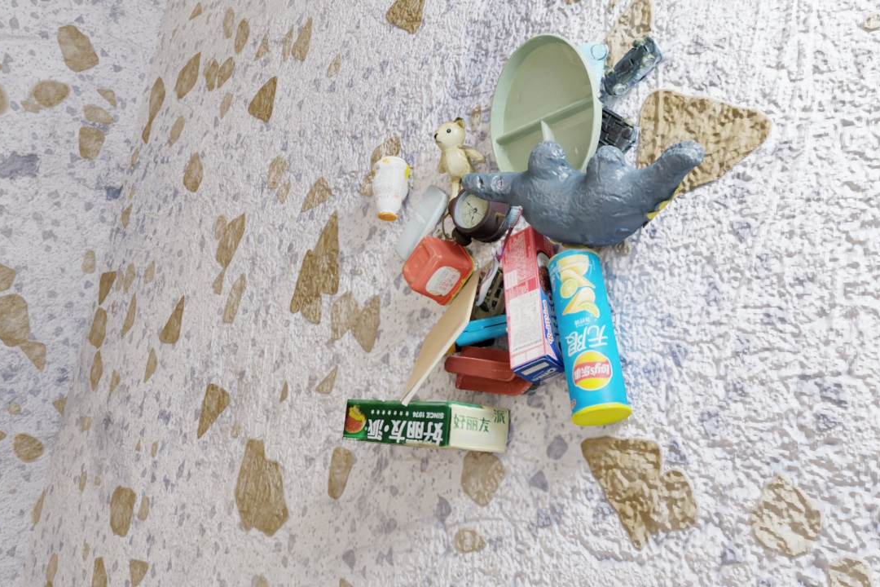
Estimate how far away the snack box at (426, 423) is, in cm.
106.4
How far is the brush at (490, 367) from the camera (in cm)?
102.1
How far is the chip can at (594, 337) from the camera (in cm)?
91.8
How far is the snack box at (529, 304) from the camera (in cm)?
98.2
